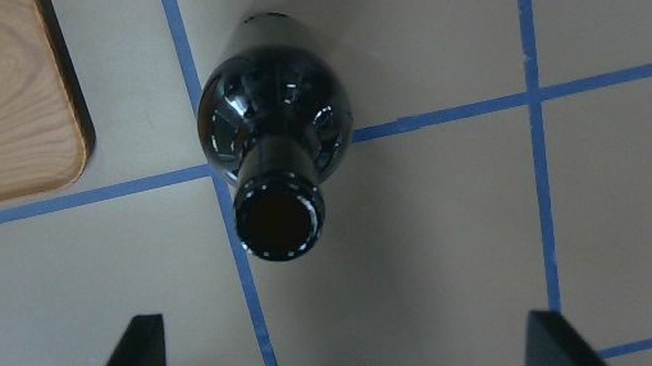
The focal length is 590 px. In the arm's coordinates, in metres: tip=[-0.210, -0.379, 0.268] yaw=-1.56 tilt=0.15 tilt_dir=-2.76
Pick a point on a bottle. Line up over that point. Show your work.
Bottle: pixel (273, 109)
Where the gripper would land: (293, 97)
Gap right in the picture ≈ -0.017 m
Gap up in the picture ≈ 0.035 m, after correcting for the viewing angle (in raw pixels, the point is below the landing spot)
Picture right, in the arm's axes = (cos(yaw), sin(yaw)) = (cos(-1.56), sin(-1.56)) = (0.011, -1.000)
Picture up, in the arm's axes = (-sin(yaw), cos(yaw)) = (1.000, 0.011)
Move = gap right · picture right + gap up · picture up = -0.017 · (0.011, -1.000) + 0.035 · (1.000, 0.011) = (0.035, 0.017) m
New position = tip + move = (-0.210, -0.379) + (0.035, 0.017) = (-0.175, -0.362) m
Distance to move = √(0.035² + 0.017²) = 0.039 m
Lined up before the move (within 0.02 m)? 0.039 ≥ 0.02, so no
